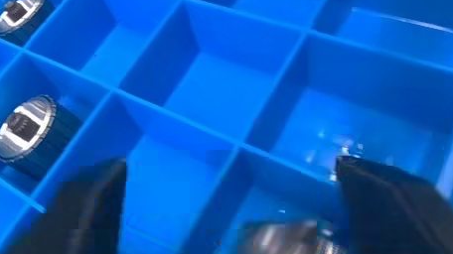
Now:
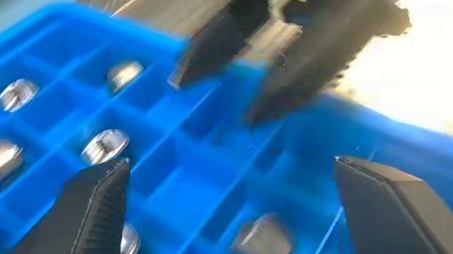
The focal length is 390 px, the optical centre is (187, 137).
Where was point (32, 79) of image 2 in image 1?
out of view
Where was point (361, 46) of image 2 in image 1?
out of view
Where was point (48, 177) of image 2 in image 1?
out of view
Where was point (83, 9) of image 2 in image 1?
out of view
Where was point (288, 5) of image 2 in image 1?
out of view
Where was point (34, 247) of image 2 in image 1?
on the gripper
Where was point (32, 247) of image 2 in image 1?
on the gripper
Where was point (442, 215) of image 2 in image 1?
on the gripper
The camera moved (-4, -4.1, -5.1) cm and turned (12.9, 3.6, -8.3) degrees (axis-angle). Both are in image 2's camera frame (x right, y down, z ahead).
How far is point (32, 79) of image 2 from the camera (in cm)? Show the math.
In image 1: out of view, so can't triangulate
Depth by eye ≈ 32.9 cm
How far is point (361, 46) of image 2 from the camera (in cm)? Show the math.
In image 1: out of view, so can't triangulate
Depth by eye ≈ 16.1 cm
